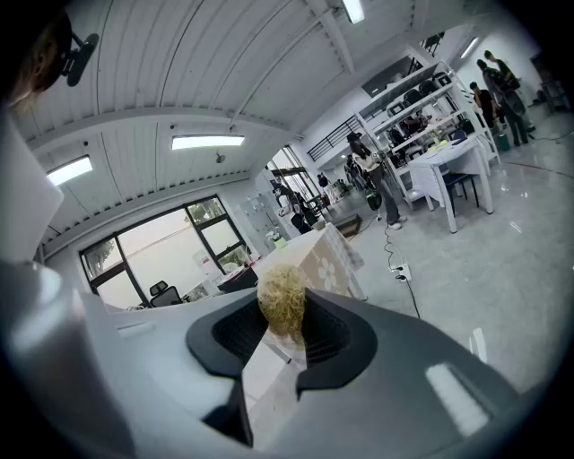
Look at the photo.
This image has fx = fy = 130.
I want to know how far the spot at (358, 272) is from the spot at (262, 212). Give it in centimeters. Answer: Around 258.9 centimeters.
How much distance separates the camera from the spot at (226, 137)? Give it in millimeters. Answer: The spot at (226, 137) sits about 1775 millimeters away.
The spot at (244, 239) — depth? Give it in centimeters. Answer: 350.6 centimeters from the camera.
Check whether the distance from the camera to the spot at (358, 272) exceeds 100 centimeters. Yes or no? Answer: Yes
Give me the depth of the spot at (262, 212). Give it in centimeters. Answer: 339.9 centimeters from the camera.
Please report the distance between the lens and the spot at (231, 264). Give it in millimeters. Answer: It's about 3018 millimeters away.
